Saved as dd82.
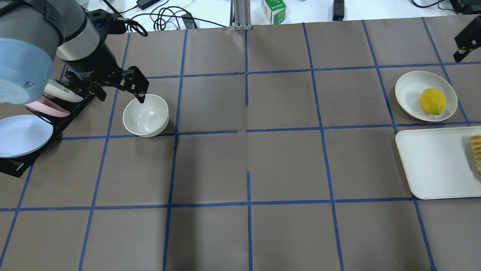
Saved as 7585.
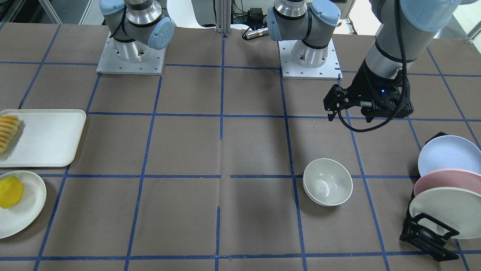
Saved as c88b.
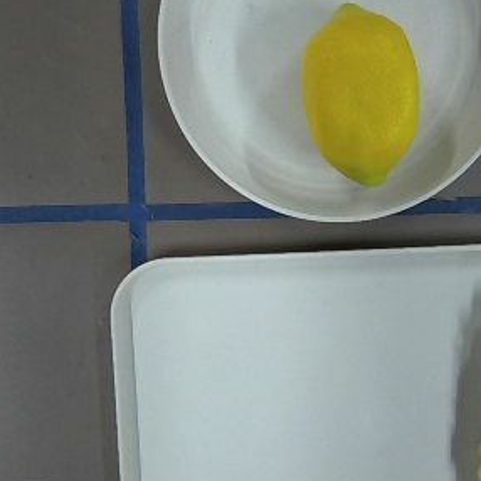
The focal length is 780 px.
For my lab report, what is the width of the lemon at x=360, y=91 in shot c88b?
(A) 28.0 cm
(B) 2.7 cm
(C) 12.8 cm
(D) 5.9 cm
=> D
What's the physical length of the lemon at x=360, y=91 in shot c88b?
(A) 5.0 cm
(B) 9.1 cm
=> B
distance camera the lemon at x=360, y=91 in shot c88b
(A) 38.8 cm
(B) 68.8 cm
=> A
